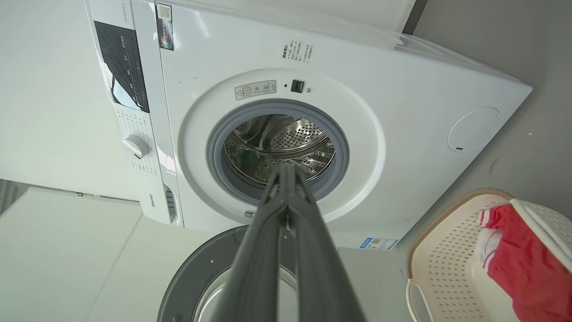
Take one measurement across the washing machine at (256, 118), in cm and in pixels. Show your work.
Physical size ~ 81.2 cm
Edge pixels: (112, 103), (487, 143)
Apparent size = sqrt((487 - 112)**2 + (143 - 103)**2) = 377 px
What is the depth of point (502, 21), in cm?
50.7
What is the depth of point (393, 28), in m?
0.849
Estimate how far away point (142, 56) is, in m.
0.375
